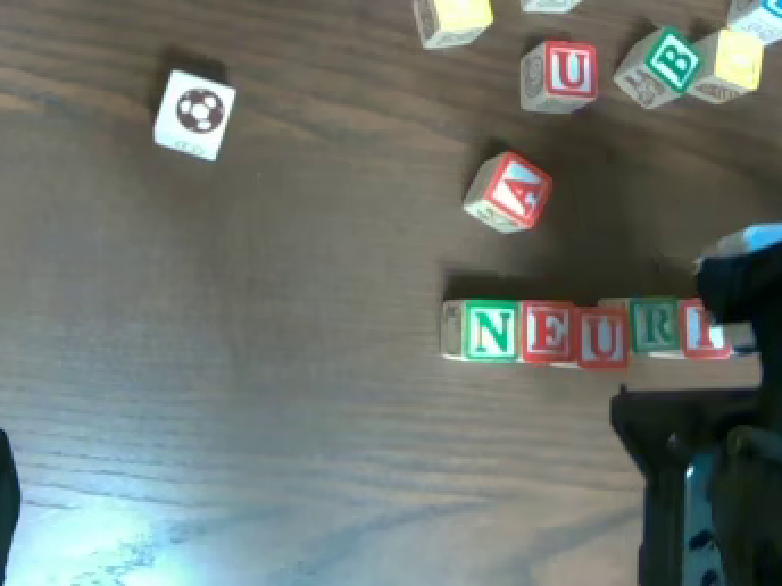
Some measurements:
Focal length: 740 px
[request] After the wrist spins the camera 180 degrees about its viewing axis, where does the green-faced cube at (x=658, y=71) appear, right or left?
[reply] left
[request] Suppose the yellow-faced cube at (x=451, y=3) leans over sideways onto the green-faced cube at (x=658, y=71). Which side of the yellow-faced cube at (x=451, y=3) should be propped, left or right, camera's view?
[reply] right
